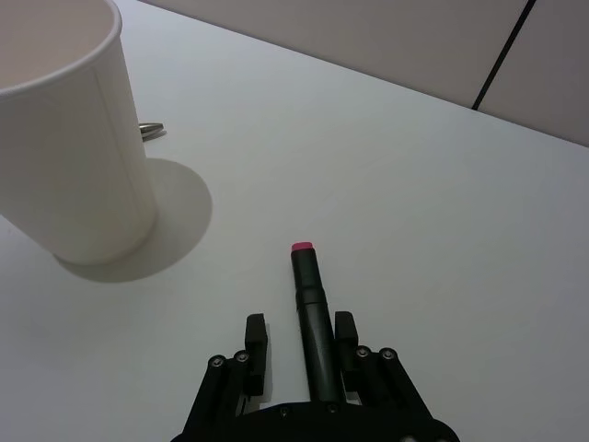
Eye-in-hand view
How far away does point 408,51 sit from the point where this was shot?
296 millimetres.

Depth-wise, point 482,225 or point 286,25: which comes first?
Point 482,225.

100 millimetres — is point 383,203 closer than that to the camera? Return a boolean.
False

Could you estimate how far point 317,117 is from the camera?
247 millimetres.

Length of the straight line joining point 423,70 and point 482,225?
161 millimetres.

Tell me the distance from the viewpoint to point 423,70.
300 millimetres.

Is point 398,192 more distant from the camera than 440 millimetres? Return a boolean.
False

